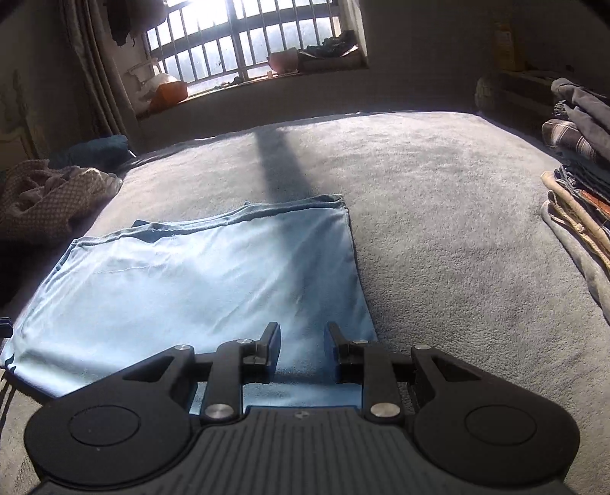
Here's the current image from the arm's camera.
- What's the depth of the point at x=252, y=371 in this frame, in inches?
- 3.5 in
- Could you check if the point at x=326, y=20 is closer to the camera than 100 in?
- yes
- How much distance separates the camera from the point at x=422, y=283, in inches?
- 9.0 in
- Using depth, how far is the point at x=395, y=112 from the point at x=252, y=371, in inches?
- 33.5 in
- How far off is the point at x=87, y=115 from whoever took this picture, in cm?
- 112.2 cm
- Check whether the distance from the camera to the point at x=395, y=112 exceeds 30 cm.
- yes
